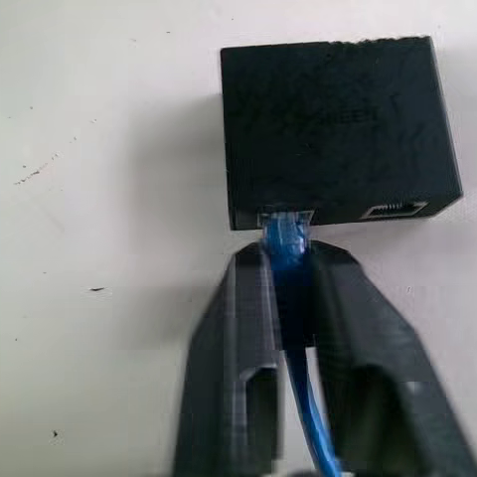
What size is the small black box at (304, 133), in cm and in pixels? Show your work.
Real size ~ 5.2 cm
Opposite edges: (225, 139), (447, 124)
Apparent size = sqrt((447 - 225)**2 + (139 - 124)**2) = 223 px
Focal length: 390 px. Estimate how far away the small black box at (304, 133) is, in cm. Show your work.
Distance = focal length * real size / apparent size = 390 * 5.2 / 223 = 9.1 cm
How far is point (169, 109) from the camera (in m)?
0.116
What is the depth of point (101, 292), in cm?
10.5
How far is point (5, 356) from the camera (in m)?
0.102
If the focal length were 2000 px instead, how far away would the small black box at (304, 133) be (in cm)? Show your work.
Distance = focal length * real size / apparent size = 2000 * 5.2 / 223 = 46.6 cm
